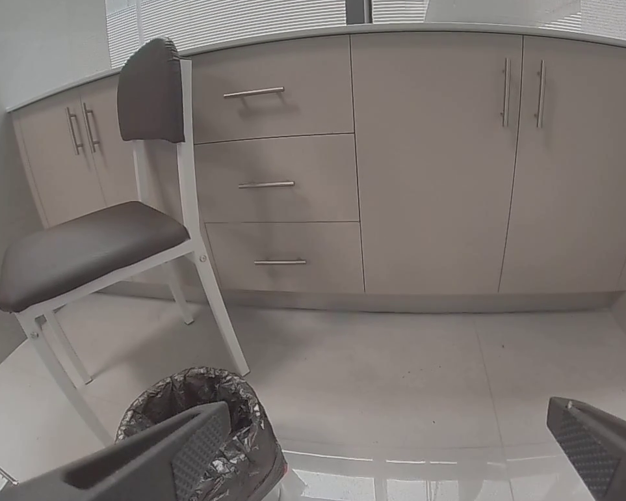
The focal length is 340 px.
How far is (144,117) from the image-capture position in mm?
656

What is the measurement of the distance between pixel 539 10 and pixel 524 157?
2.243 ft

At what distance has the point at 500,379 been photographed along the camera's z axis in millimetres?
721

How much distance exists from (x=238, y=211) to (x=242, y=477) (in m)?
0.67

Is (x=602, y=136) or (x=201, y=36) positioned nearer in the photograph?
(x=602, y=136)

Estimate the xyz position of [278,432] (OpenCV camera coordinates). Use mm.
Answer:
(-88, 406, 716)

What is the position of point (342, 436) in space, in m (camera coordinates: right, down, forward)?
(0.053, 0.403, 0.681)

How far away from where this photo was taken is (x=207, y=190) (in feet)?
3.02

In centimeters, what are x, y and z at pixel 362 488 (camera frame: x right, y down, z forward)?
(7.8, 45.8, 56.6)

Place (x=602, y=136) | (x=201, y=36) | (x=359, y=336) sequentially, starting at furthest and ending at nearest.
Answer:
(x=201, y=36)
(x=359, y=336)
(x=602, y=136)

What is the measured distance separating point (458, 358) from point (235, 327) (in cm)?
68.3

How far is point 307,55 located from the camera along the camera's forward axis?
688mm

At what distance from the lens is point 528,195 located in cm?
69.5

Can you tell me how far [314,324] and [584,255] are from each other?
81.4cm

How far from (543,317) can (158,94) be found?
1.15 m

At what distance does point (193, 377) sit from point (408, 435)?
0.45 meters

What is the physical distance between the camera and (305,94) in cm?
73.0

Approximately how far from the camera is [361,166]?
0.78 metres

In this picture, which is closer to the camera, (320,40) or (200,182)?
(320,40)

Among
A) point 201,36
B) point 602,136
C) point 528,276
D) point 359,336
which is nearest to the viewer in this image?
point 602,136

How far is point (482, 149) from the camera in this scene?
0.68m

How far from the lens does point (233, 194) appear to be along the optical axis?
2.965 ft

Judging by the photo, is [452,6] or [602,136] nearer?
[602,136]
